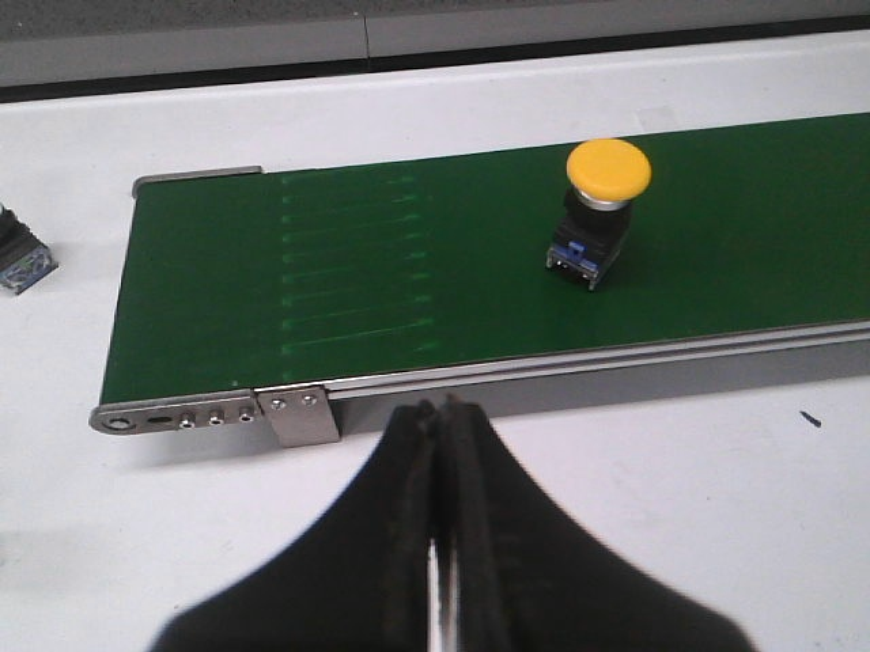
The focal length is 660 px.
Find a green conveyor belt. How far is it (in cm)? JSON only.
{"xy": [313, 275], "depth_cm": 36.9}
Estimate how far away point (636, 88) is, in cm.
55.1
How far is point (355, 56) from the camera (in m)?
0.564
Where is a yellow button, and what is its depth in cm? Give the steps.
Location: (608, 169)
Opposite edges: (567, 169), (650, 169)
Size in the image = 650 - 567 = 83 px
Physical size ≈ 3.7 cm
Distance from the camera = focal length · physical size / size in the image = 660 · 3.7 / 83 = 29.4 cm
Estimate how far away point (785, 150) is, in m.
0.412
